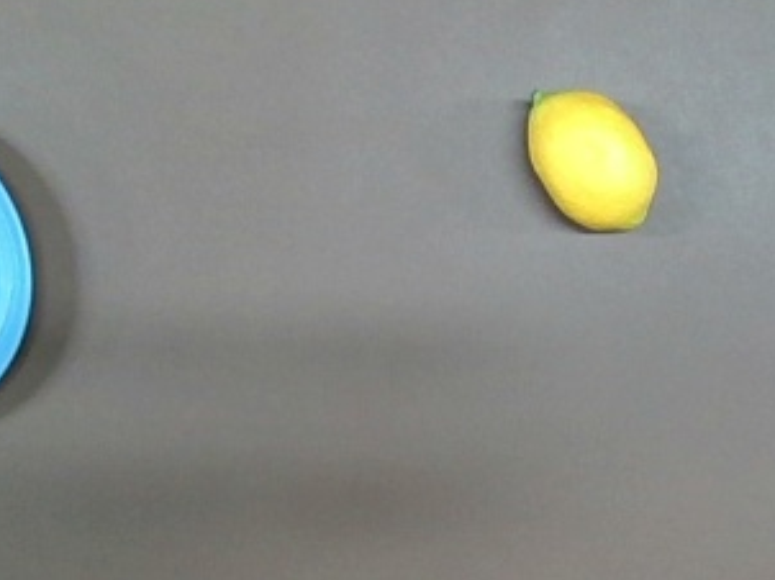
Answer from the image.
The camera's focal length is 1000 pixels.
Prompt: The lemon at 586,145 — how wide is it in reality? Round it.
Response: 7 centimetres

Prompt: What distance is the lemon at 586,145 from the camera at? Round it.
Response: 53 centimetres

